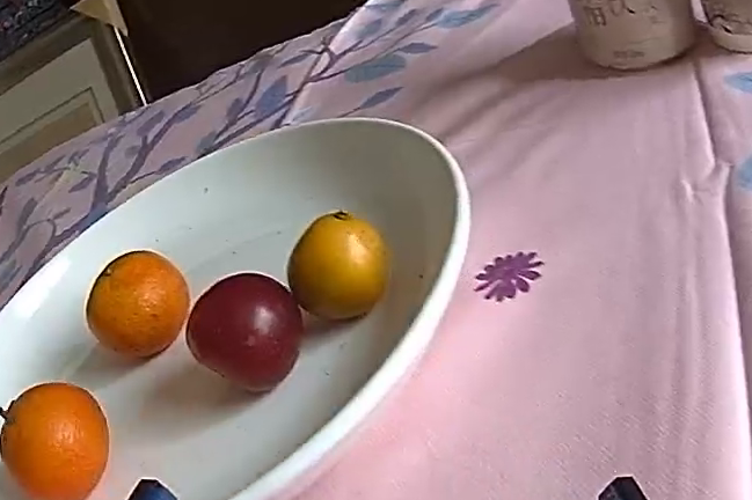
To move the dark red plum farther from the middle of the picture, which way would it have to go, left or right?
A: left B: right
A: left
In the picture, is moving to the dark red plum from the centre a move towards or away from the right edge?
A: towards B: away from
B: away from
